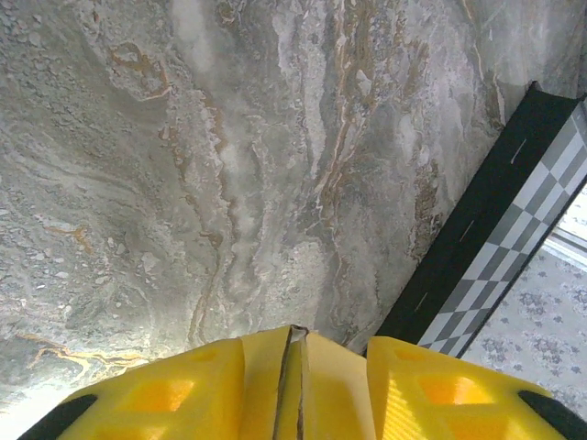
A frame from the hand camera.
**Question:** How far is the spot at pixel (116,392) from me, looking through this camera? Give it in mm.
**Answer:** 64

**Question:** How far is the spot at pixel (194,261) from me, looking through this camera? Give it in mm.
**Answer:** 186

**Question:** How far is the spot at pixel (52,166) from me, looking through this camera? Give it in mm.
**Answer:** 127

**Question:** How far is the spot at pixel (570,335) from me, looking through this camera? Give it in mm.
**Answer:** 642

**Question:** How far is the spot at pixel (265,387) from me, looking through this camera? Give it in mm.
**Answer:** 92

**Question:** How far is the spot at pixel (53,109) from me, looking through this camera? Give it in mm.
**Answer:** 118

